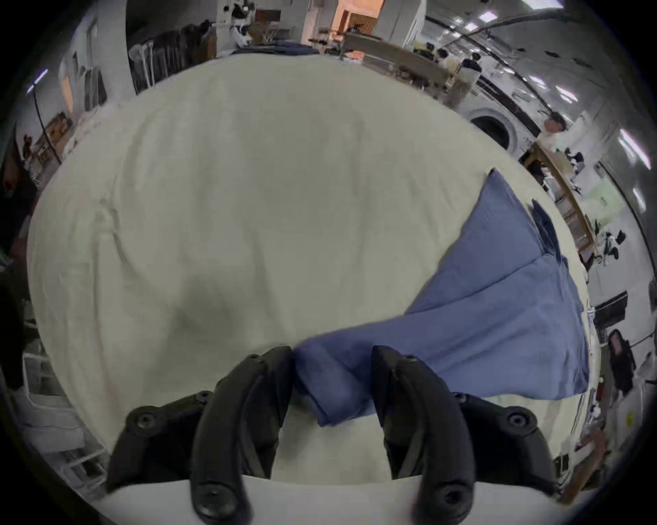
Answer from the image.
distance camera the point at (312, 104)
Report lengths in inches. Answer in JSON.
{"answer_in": 8.4}
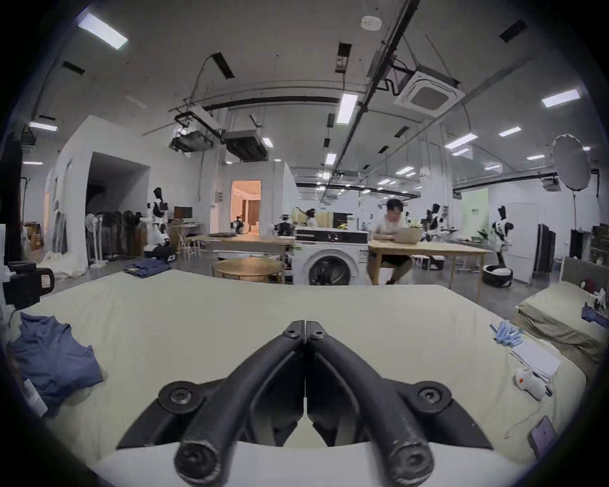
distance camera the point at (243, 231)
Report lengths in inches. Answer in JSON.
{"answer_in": 142.6}
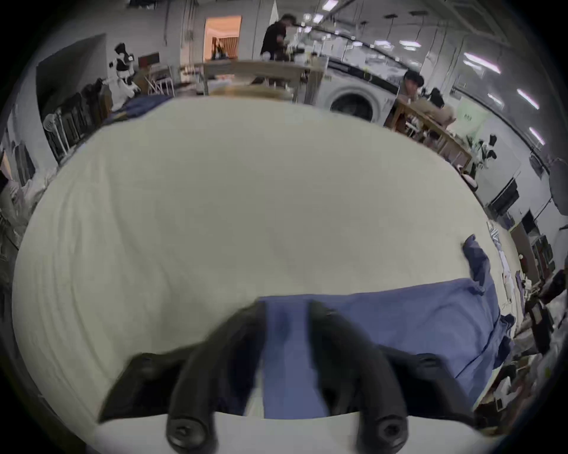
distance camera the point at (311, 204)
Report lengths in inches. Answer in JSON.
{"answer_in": 9.0}
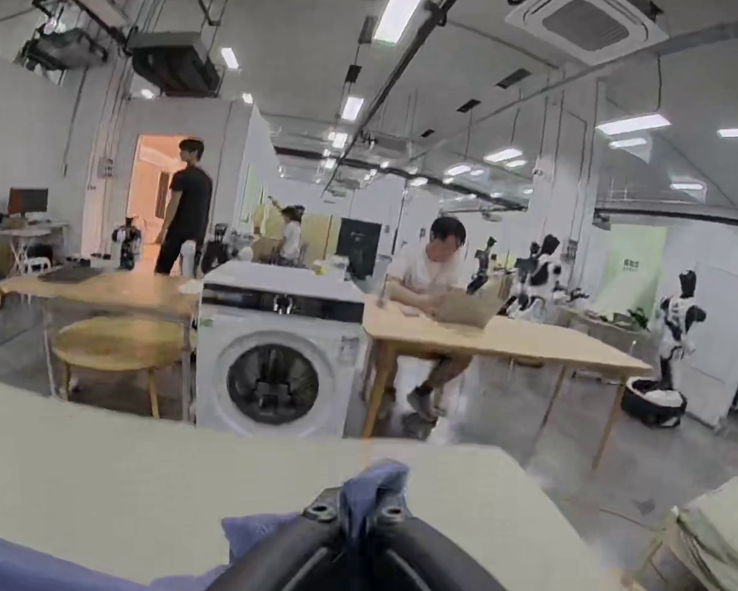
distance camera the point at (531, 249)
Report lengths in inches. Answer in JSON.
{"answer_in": 196.8}
